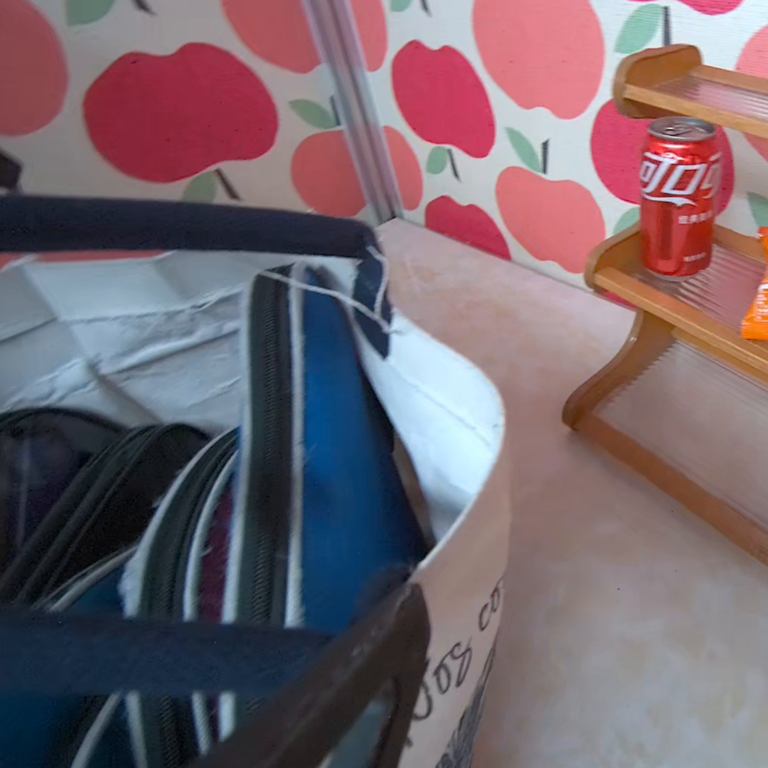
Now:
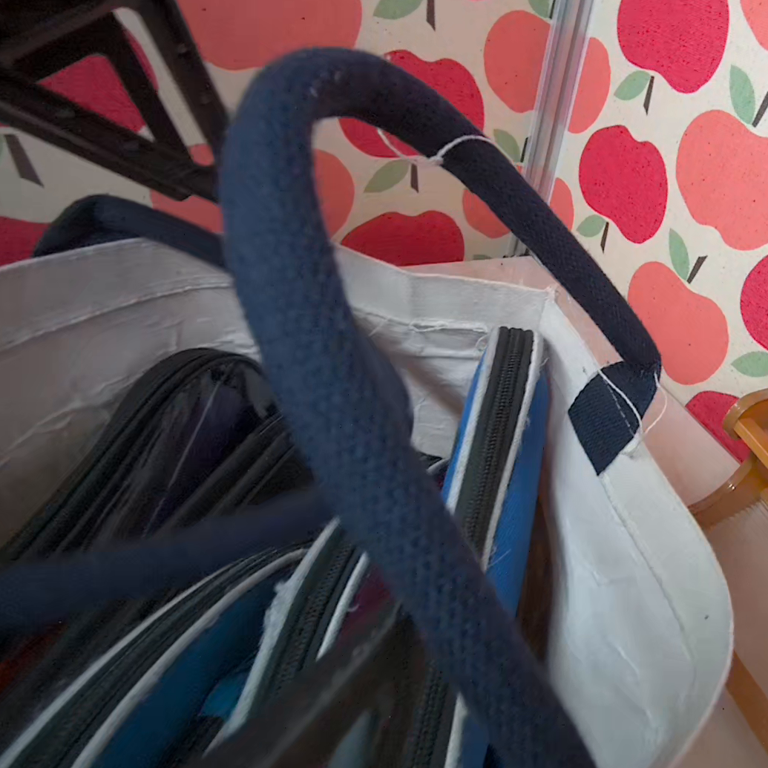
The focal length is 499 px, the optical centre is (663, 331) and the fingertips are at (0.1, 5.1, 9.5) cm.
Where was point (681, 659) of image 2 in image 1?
[489, 462]
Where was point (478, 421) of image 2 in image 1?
[251, 356]
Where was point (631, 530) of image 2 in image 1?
[426, 392]
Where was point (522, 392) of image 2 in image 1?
[287, 318]
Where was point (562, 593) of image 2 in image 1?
[413, 464]
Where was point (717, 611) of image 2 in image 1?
[499, 417]
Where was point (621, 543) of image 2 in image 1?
[423, 405]
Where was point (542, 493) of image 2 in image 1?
[371, 399]
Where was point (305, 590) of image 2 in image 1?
[150, 547]
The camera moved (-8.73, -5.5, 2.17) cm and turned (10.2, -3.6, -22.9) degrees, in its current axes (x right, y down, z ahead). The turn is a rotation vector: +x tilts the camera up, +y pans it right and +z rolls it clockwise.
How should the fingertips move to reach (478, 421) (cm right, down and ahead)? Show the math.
Same point in image 1: (251, 356)
Lens distortion: small
With the camera's turn undone = (251, 356) rotated by (-10.2, 3.6, 22.9) degrees = (306, 291)
Shift in x = 306 - 478 = -172 px
Pixels from centre = 306 - 663 = -357 px
Depth = (focal length * move right - pixels from centre * move ahead) / shift = (499 * (-8.73) - (-357) * 2.17) / (-172) = (-4356.27 - (-774.69)) / (-172) = -3581.58 / (-172) = 20.8 cm
Right of the camera ≈ -7.7 cm
Down from the camera ≈ 3.5 cm
From the fingertips = (right, down, depth) - fingertips = (-7.7, 3.5, 20.8) - (0.1, 5.1, 9.5) = (-7.8, -1.6, 11.3) cm
Between the fingers? no
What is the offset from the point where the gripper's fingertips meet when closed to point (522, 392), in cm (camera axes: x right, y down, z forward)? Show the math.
Same point in image 1: (287, 318)
Lens distortion: small
With the camera's turn undone = (287, 318) rotated by (-10.2, 3.6, 22.9) degrees = (353, 271)
Shift in x = 353 - 522 = -169 px
Pixels from centre = 353 - 663 = -310 px
Depth = (focal length * move right - pixels from centre * move ahead) / shift = (499 * (-8.73) - (-310) * 2.17) / (-169) = (-4356.27 - (-672.7)) / (-169) = -3683.57 / (-169) = 21.8 cm
Right of the camera ≈ -6.2 cm
Down from the camera ≈ 2.5 cm
From the fingertips = (right, down, depth) - fingertips = (-6.2, 2.5, 21.8) - (0.1, 5.1, 9.5) = (-6.3, -2.6, 12.3) cm
Between the fingers? no
